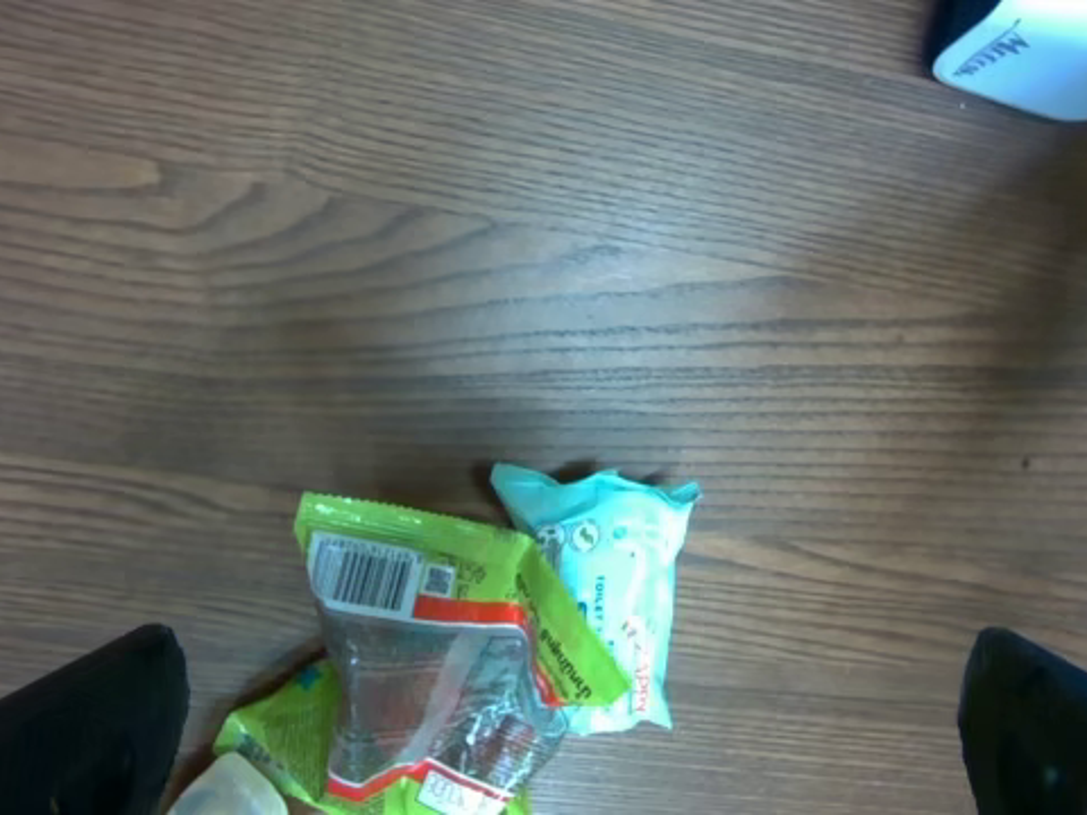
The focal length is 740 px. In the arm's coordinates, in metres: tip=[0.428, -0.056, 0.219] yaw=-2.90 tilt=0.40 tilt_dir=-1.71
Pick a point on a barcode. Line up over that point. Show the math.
Barcode: pixel (365, 573)
Where the gripper would land: (478, 441)
Offset right in the image ≈ -0.041 m
Offset up in the image ≈ -0.035 m
Image right, in the arm's axes = (cos(yaw), sin(yaw)) = (cos(-2.90), sin(-2.90)) = (-0.971, -0.239)
Image up, in the arm's axes = (-sin(yaw), cos(yaw)) = (0.239, -0.971)
Move = offset right × image right + offset up × image up = -0.041 × (-0.971, -0.239) + (-0.035) × (0.239, -0.971) = (0.031, 0.044) m
New position = tip + move = (0.428, -0.056) + (0.031, 0.044) = (0.459, -0.012) m
Distance to move = √(0.031² + 0.044²) = 0.054 m
Lined up before the move (within 0.02 m)? 0.054 ≥ 0.02, so no
